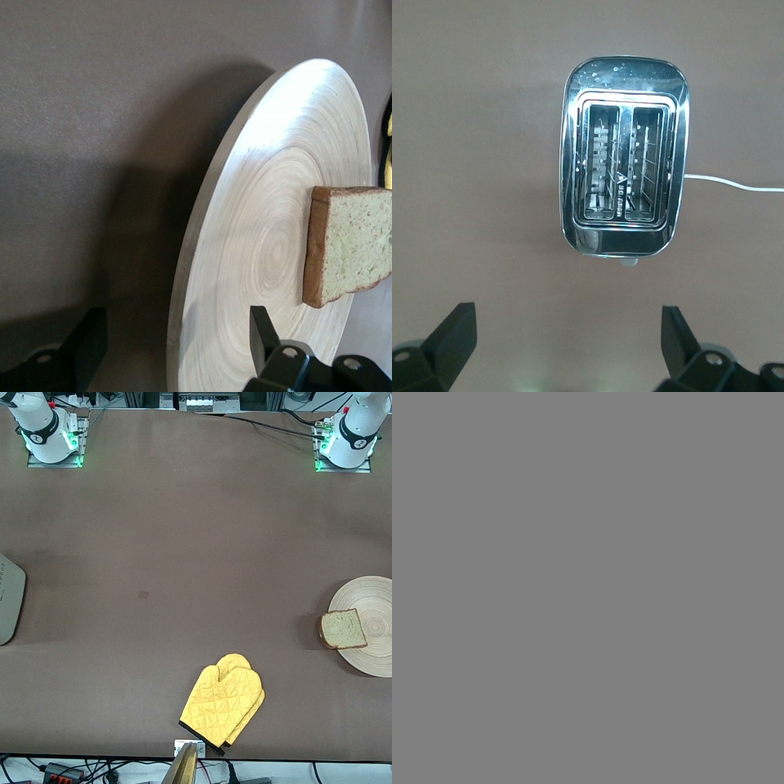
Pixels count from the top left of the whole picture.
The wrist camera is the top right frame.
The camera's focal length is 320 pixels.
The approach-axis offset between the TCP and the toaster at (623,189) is 24.0 cm.
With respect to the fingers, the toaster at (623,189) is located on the right.
